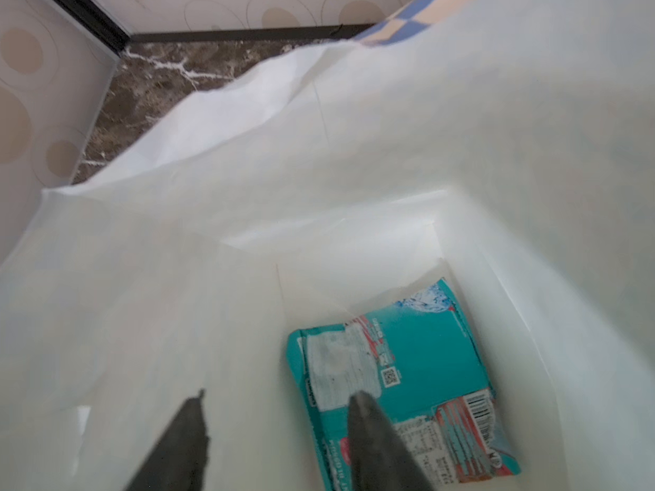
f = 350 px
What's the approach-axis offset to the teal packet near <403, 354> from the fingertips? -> 14.3 centimetres
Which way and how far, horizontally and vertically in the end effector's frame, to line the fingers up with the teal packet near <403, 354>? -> right 9.9 centimetres; down 13.1 centimetres
